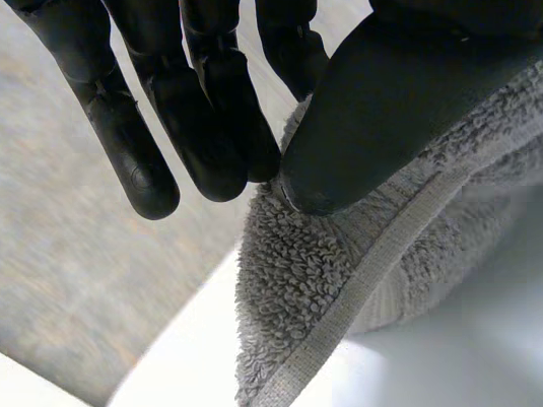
Give the depth of the surface at (x=91, y=276) relative to the camera. Round it. Spell it out.

fifty-nine centimetres

distance from camera to the surface at (x=348, y=16)? Round it. Spell it out.

sixty-six centimetres

depth of the surface at (x=181, y=334)
Round it. Spell it out.

fifty-seven centimetres

depth of the surface at (x=201, y=239)
Round it. Spell it out.

sixty-three centimetres

The surface at (x=184, y=107) further away than the surface at (x=146, y=242)? True or false?

false

